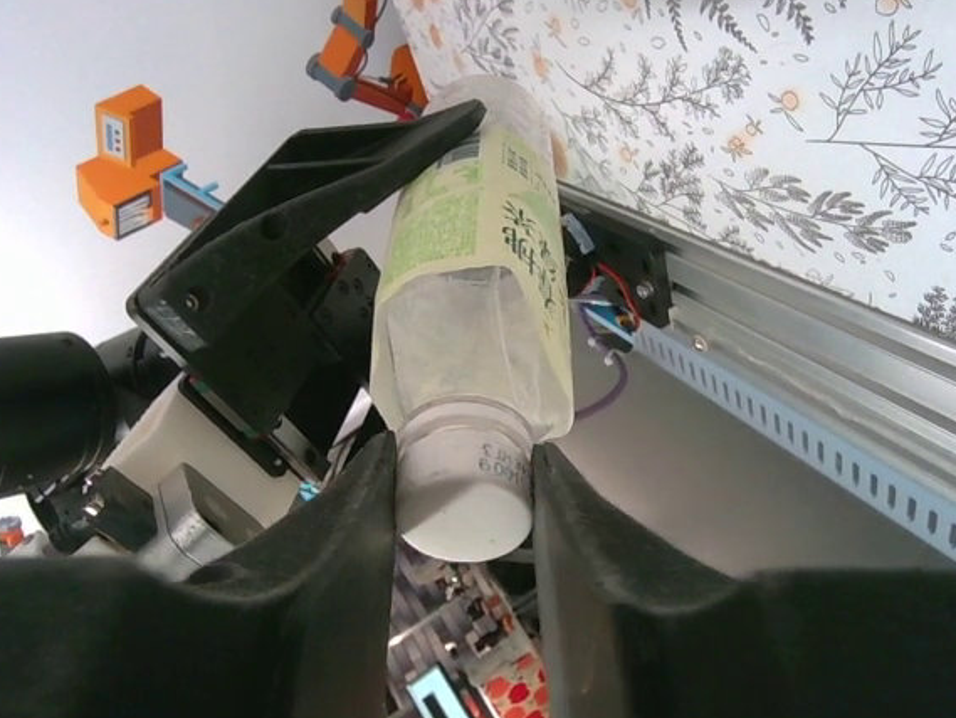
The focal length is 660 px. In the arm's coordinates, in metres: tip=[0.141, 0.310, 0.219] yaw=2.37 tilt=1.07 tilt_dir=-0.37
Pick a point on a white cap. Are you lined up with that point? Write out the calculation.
White cap: pixel (462, 451)
Spot straight below the gripper: (520, 419)
Gap right in the image ≈ 0.003 m
Gap up in the image ≈ 0.014 m (measured parallel to the ground, though from here the point appears below the landing spot)
Image right, in the arm's axes = (cos(yaw), sin(yaw)) = (cos(2.37), sin(2.37)) = (-0.717, 0.697)
Image up, in the arm's axes = (-sin(yaw), cos(yaw)) = (-0.697, -0.717)
Move = gap right × image right + gap up × image up = 0.003 × (-0.717, 0.697) + 0.014 × (-0.697, -0.717) = (-0.012, -0.008) m
Goal = tip + move = (0.141, 0.310) + (-0.012, -0.008) = (0.129, 0.302) m
Distance to move = √((-0.012)² + (-0.008)²) = 0.014 m
Lined up (within 0.02 m)? 0.014 < 0.02, so yes
